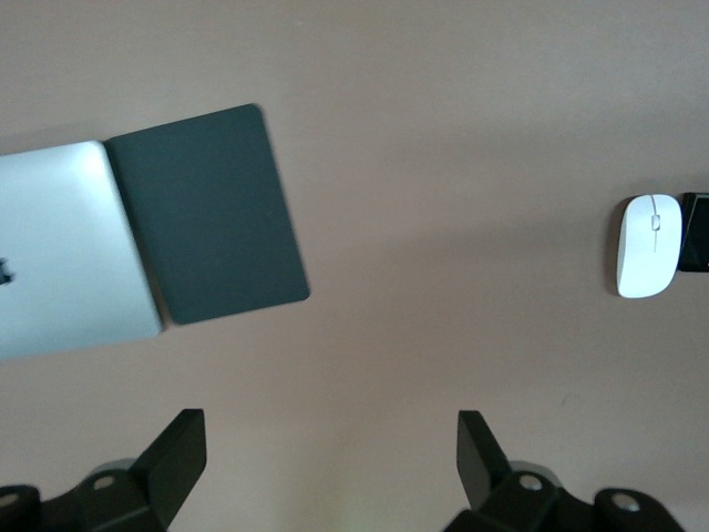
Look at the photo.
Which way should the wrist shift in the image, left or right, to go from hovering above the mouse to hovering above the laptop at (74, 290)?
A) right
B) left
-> B
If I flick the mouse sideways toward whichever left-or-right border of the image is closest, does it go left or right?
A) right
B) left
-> A
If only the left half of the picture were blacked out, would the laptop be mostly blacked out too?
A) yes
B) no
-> A
